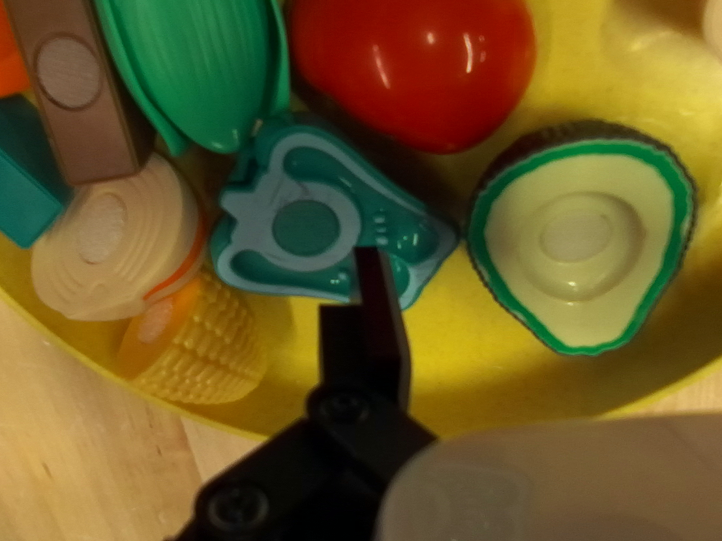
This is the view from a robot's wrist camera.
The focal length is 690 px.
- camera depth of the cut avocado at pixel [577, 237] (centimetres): 16.1
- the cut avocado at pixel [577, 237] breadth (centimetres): 5.2
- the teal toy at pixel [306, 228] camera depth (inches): 6.7
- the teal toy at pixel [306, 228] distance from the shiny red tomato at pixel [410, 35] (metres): 0.051
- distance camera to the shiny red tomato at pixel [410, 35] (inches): 5.6
